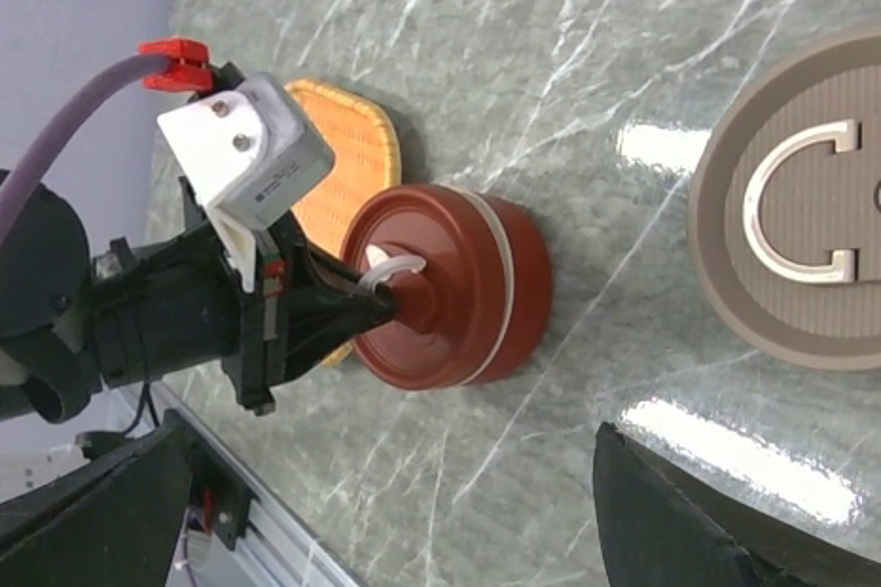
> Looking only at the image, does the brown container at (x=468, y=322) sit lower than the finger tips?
No
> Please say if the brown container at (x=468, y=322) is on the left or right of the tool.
Right
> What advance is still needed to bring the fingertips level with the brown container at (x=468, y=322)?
17.5 centimetres
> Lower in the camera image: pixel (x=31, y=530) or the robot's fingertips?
Pixel (x=31, y=530)
